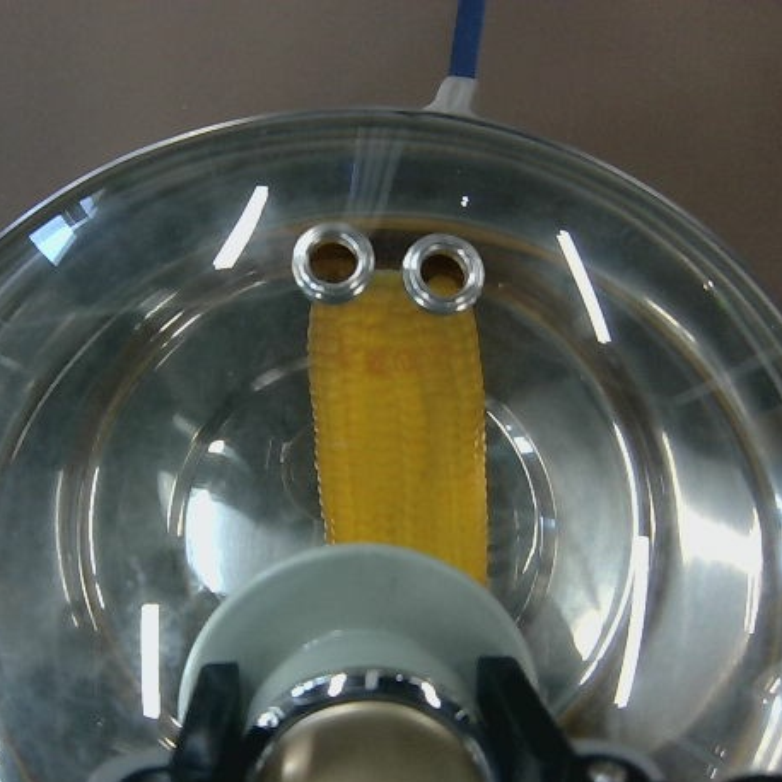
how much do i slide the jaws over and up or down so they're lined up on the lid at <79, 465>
3.2 inches left, 1.3 inches up
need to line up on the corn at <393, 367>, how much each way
0.5 inches right, 2.6 inches up
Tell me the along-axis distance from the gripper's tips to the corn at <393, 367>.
2.4 inches
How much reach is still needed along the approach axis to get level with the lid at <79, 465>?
3.8 inches
